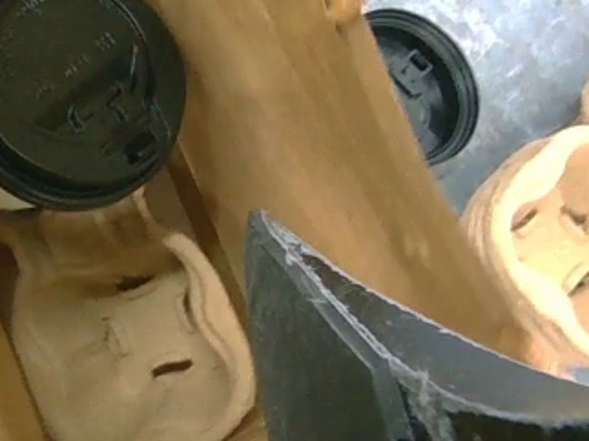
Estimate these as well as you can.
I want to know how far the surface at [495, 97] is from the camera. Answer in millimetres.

512 millimetres

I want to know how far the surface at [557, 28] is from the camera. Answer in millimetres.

537 millimetres

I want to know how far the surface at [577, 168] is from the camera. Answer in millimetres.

454 millimetres

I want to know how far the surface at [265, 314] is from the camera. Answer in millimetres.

131 millimetres

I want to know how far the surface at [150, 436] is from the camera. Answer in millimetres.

351 millimetres

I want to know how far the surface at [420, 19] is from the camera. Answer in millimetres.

469 millimetres

